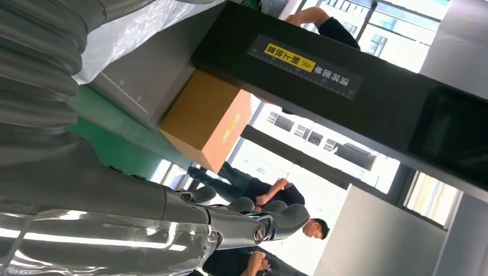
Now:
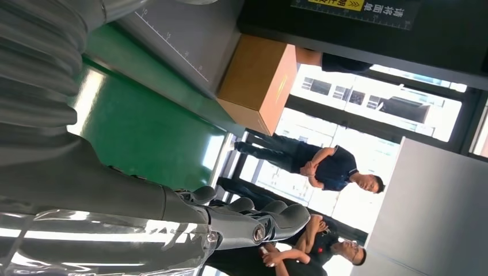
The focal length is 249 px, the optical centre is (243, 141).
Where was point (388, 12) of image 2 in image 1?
[335, 79]
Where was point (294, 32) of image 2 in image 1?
[248, 81]
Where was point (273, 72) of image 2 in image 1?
[222, 113]
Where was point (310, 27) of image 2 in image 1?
[263, 78]
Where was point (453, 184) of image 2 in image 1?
[388, 235]
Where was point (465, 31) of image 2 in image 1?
[398, 112]
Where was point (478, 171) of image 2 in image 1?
[409, 224]
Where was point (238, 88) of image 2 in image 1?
[183, 124]
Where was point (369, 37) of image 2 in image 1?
[316, 99]
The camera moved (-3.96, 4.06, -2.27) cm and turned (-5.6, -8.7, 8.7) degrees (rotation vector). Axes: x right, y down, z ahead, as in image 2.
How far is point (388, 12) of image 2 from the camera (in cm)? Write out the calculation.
Same point in image 1: (335, 79)
Lens distortion: small
Without the rotation = (335, 79) rotated by (5.6, 8.7, -8.7) degrees = (371, 29)
Disparity in x = 371 - 388 = -17 px
Pixels from centre = 371 - 243 = 128 px
Depth = (focal length × move right - pixels from centre × move ahead) / disparity = (249 × (-3.96) - 128 × (-2.27)) / (-17) = (-986.04 - (-290.56)) / (-17) = -695.48 / (-17) = 40.9 cm
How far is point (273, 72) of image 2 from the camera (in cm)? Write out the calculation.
Same point in image 1: (222, 113)
Lens distortion: small
Without the rotation = (222, 113) rotated by (5.6, 8.7, -8.7) degrees = (254, 89)
Disparity in x = 254 - 273 = -19 px
Pixels from centre = 254 - 243 = 11 px
Depth = (focal length × move right - pixels from centre × move ahead) / disparity = (249 × (-3.96) - 11 × (-2.27)) / (-19) = (-986.04 - (-24.97)) / (-19) = -961.07 / (-19) = 50.6 cm
